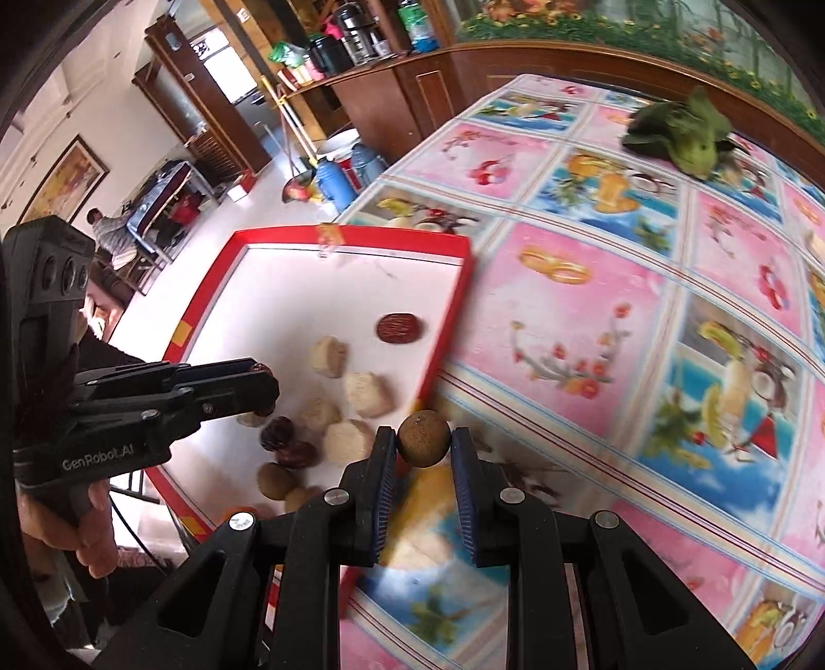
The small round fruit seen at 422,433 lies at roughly 12 cm from the camera.
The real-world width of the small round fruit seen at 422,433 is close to 2 cm.
